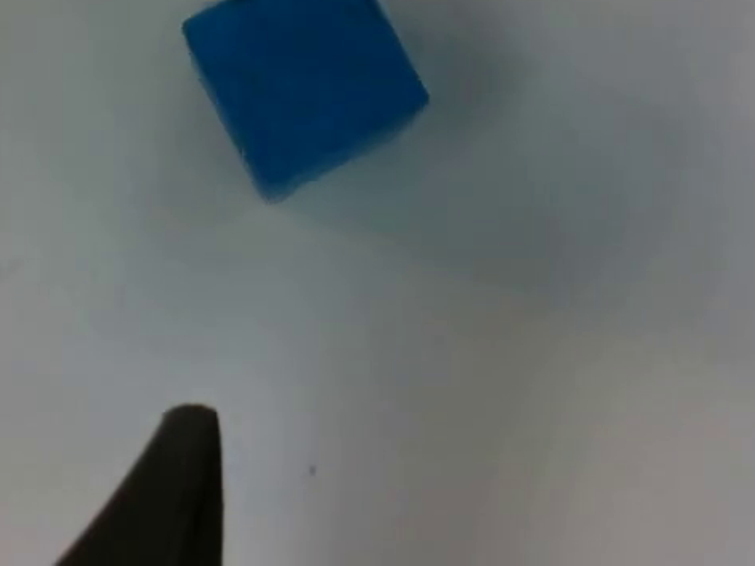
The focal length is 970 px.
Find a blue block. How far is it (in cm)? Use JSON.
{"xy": [308, 76], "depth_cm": 25.3}
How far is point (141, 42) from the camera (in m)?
0.31
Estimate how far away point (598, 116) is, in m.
0.31
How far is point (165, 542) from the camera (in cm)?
8.3
